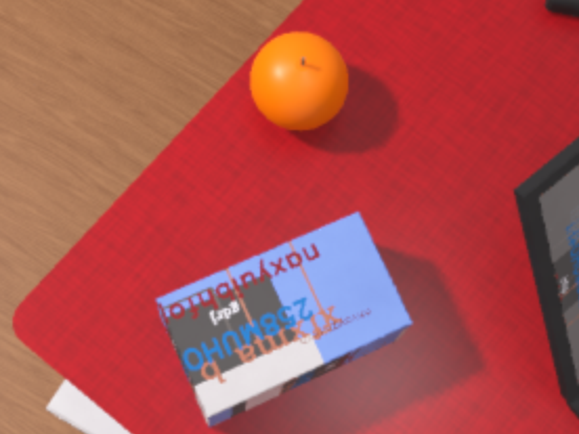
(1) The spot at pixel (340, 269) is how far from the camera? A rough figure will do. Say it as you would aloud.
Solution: Seven hundred twenty-one millimetres.
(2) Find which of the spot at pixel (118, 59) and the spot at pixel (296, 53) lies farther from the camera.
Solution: The spot at pixel (118, 59).
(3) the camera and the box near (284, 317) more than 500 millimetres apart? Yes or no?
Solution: Yes.
